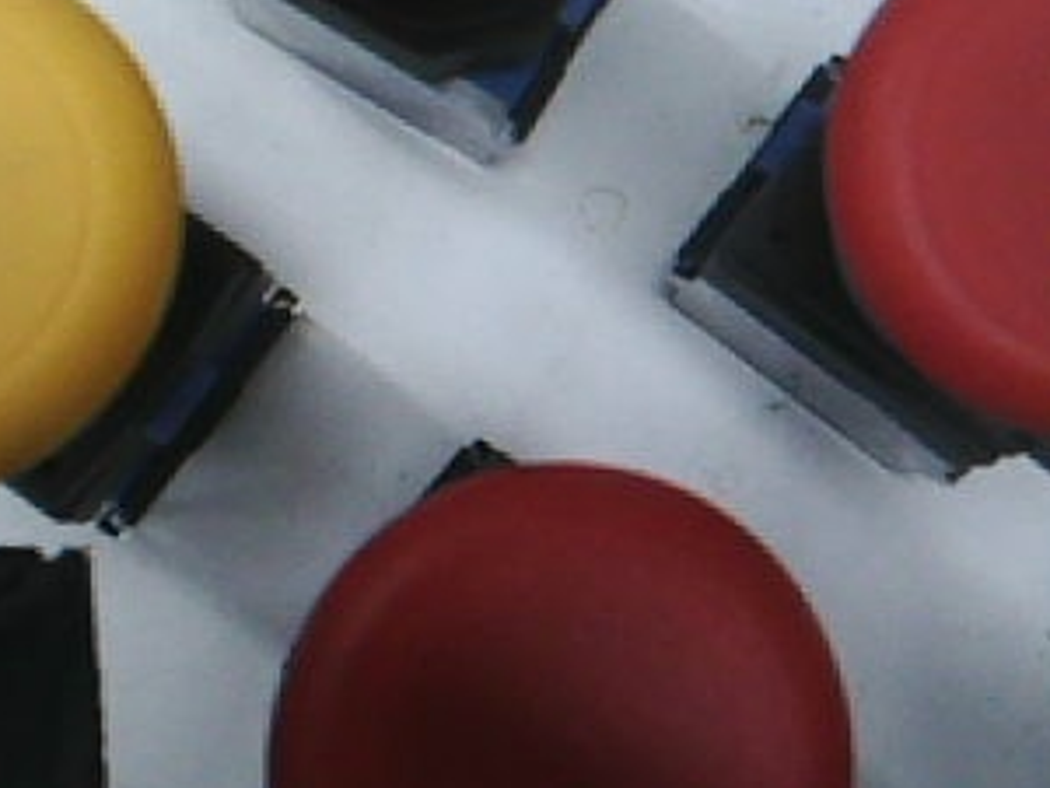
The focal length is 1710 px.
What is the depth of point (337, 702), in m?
0.11
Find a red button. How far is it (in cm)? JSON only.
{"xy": [561, 744], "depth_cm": 11.0}
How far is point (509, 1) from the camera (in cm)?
15.8
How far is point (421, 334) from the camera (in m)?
0.19
